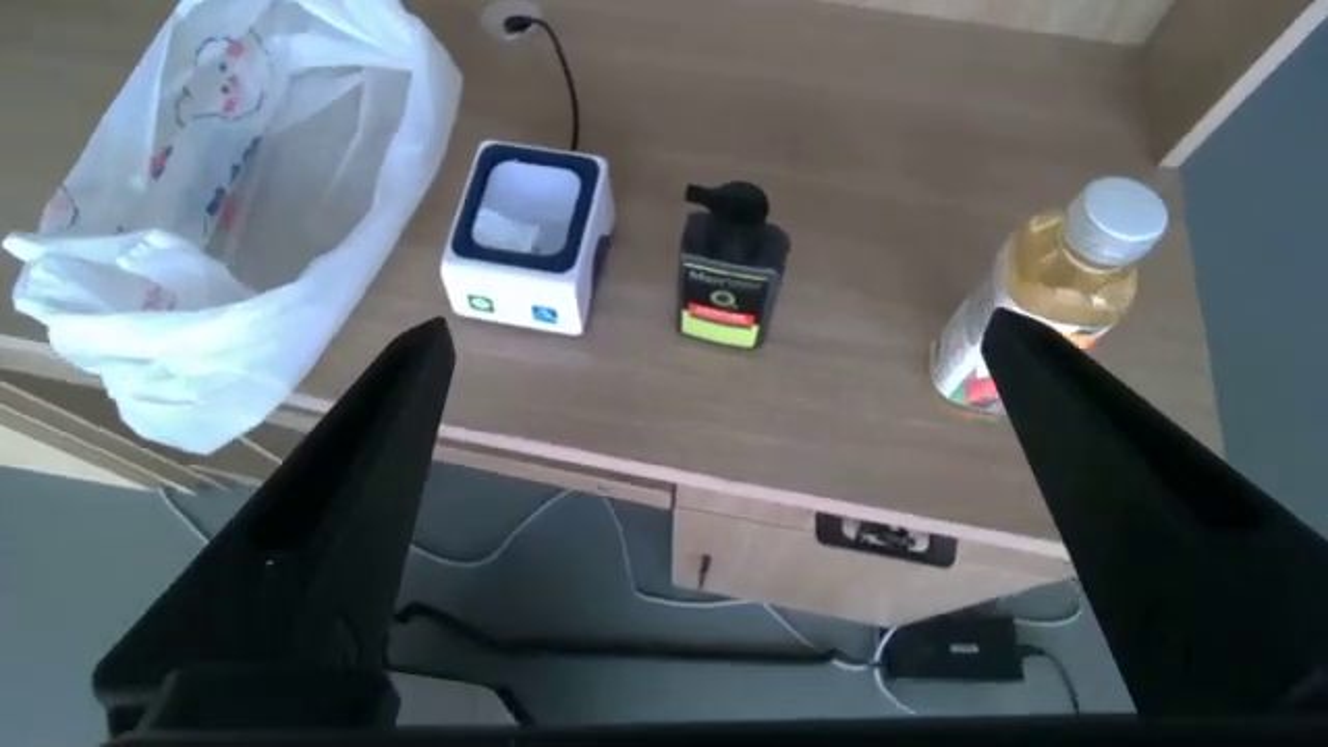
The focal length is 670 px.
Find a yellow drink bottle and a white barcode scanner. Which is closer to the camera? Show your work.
Yellow drink bottle: pixel (1048, 301), depth ≈ 33.3 cm
White barcode scanner: pixel (530, 235), depth ≈ 43.2 cm
Depths: 33.3 < 43.2
Answer: yellow drink bottle
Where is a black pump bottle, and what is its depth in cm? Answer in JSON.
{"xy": [727, 266], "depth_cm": 38.2}
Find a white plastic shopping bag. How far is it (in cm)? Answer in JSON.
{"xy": [229, 187], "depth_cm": 49.9}
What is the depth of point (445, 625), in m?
1.02
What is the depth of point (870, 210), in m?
0.51
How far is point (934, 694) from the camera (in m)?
1.03
